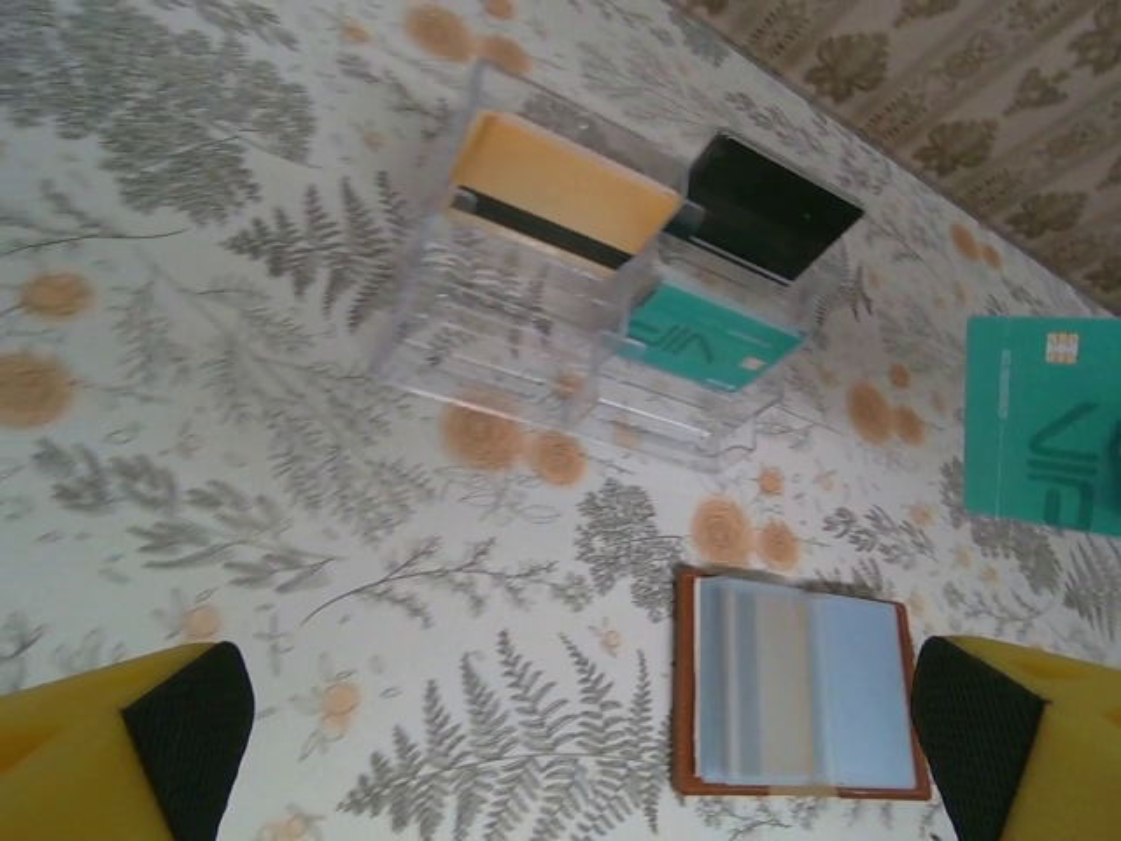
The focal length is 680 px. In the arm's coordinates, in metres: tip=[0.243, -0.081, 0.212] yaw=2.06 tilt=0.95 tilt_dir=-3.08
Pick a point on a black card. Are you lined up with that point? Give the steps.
Black card: at (771, 207)
Going straight down, the gripper lands at: (311, 689)
Gap right in the image: about 0.162 m
Gap up in the image: about 0.208 m
Image right, in the arm's axes = (cos(yaw), sin(yaw)) = (cos(2.06), sin(2.06)) = (-0.470, 0.883)
Image up, in the arm's axes = (-sin(yaw), cos(yaw)) = (-0.883, -0.470)
Move = gap right * image right + gap up * image up = 0.162 * (-0.470, 0.883) + 0.208 * (-0.883, -0.470) = (-0.260, 0.045) m
Goal = tip + move = (0.243, -0.081) + (-0.260, 0.045) = (-0.017, -0.036) m
Length of the move = sqrt((-0.260)^2 + 0.045^2) = 0.264 m
Lined up (within 0.02 m)? 0.264 >= 0.02, so no
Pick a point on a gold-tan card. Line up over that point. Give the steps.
Gold-tan card: at (561, 184)
Going straight down, the gripper lands at: (311, 689)
Gap right in the image: about 0.060 m
Gap up in the image: about 0.193 m
Image right, in the arm's axes = (cos(yaw), sin(yaw)) = (cos(2.06), sin(2.06)) = (-0.470, 0.883)
Image up, in the arm's axes = (-sin(yaw), cos(yaw)) = (-0.883, -0.470)
Move = gap right * image right + gap up * image up = 0.060 * (-0.470, 0.883) + 0.193 * (-0.883, -0.470) = (-0.199, -0.038) m
Goal = tip + move = (0.243, -0.081) + (-0.199, -0.038) = (0.044, -0.119) m
Length of the move = sqrt((-0.199)^2 + (-0.038)^2) = 0.203 m
Lined up to begin with (within 0.02 m)? 0.203 >= 0.02, so no
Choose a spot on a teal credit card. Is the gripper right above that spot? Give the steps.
Teal credit card: at (1046, 421)
Going straight down, the gripper lands at: (311, 689)
Gap right in the image: about 0.194 m
Gap up in the image: about 0.080 m
Image right, in the arm's axes = (cos(yaw), sin(yaw)) = (cos(2.06), sin(2.06)) = (-0.470, 0.883)
Image up, in the arm's axes = (-sin(yaw), cos(yaw)) = (-0.883, -0.470)
Move = gap right * image right + gap up * image up = 0.194 * (-0.470, 0.883) + 0.080 * (-0.883, -0.470) = (-0.162, 0.134) m
Goal = tip + move = (0.243, -0.081) + (-0.162, 0.134) = (0.081, 0.053) m
Length of the move = sqrt((-0.162)^2 + 0.134^2) = 0.210 m
Lined up (within 0.02 m)? 0.210 >= 0.02, so no
